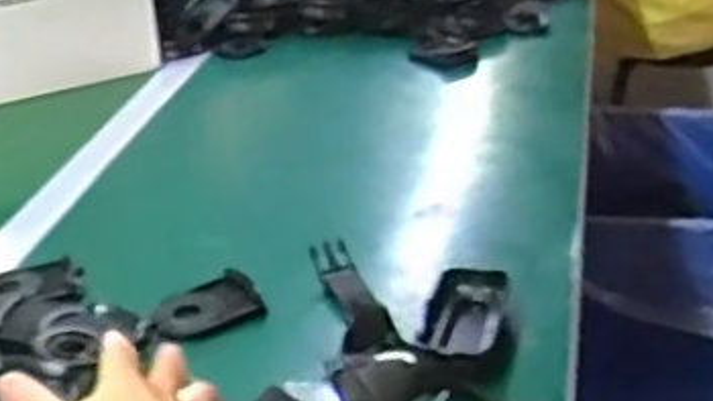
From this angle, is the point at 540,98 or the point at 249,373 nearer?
the point at 249,373

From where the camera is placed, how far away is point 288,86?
1367 mm

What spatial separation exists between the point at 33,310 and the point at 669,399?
3.715 feet

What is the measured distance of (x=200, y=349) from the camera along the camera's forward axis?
83.9 centimetres

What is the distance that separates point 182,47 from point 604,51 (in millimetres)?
1133

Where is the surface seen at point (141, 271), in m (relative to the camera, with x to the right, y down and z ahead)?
(-0.224, 0.074, 1.194)

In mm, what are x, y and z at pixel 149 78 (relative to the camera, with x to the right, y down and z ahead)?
(-237, -140, 1323)

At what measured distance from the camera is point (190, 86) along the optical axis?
1323mm

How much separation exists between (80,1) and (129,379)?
0.741 meters

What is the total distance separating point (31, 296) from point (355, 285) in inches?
9.39

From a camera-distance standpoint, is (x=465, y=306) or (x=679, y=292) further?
(x=679, y=292)

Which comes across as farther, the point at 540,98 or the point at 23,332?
the point at 540,98

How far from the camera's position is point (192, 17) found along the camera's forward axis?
1383 millimetres

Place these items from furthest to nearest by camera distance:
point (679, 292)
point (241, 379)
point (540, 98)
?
point (679, 292) > point (540, 98) > point (241, 379)

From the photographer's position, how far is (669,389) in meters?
1.686

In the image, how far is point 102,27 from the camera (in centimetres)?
126.4

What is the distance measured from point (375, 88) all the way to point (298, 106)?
0.098 m

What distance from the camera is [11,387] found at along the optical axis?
0.586m

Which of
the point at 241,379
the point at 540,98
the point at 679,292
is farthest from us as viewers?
the point at 679,292

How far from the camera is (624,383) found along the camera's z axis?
1.716 metres

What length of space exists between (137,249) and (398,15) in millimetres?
443

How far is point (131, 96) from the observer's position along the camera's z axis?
1305 mm

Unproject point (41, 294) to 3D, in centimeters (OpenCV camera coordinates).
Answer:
(-23.3, 6.9, 84.7)
